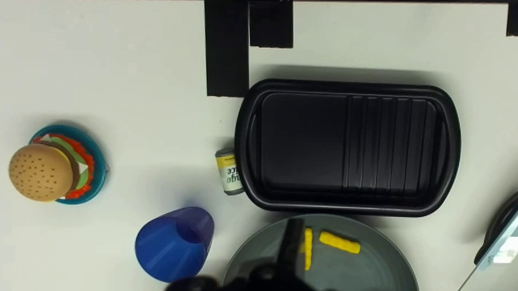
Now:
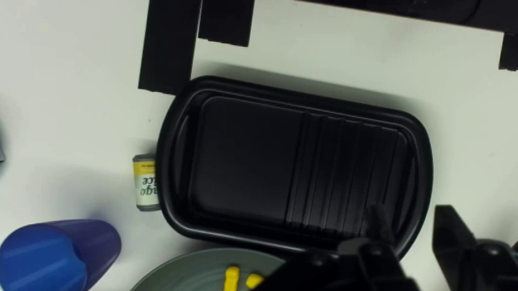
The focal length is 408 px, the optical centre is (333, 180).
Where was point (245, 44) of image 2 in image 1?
[291, 46]
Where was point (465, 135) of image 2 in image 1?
[483, 96]
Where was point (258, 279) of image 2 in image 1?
[327, 234]
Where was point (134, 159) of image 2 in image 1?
[216, 154]
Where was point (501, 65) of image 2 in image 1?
[508, 32]
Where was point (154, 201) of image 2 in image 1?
[239, 186]
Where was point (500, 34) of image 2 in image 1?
[505, 6]
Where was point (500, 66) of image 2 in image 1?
[507, 34]
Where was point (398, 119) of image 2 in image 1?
[426, 92]
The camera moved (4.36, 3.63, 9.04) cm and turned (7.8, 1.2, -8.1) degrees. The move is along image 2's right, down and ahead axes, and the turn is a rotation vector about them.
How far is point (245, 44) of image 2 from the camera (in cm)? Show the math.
Match in image 1: (291, 46)
Lens distortion: small
Corrected for the turn = (291, 46) rotated by (-7.8, -1.2, 8.1) degrees = (299, 100)
Parallax in y = 100 - 44 = 56 px
Pixels from centre = 100 - 180 = -80 px
Depth = (focal length × move down - pixels from centre × move ahead) / parallax = (408 × 3.63 - (-80) × 9.04) / 56 = (1481.04 - (-723.2)) / 56 = 2204.24 / 56 = 39.4 cm
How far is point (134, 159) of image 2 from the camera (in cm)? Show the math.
Match in image 1: (216, 154)
Lens distortion: small
Corrected for the turn = (216, 154) rotated by (-7.8, -1.2, 8.1) degrees = (208, 193)
Parallax in x = 208 - 134 = 74 px
Pixels from centre = 208 - 333 = -125 px
Depth = (focal length × move right - pixels from centre × move ahead) / parallax = (408 × 4.36 - (-125) × 9.04) / 74 = (1778.88 - (-1130)) / 74 = 2908.88 / 74 = 39.3 cm
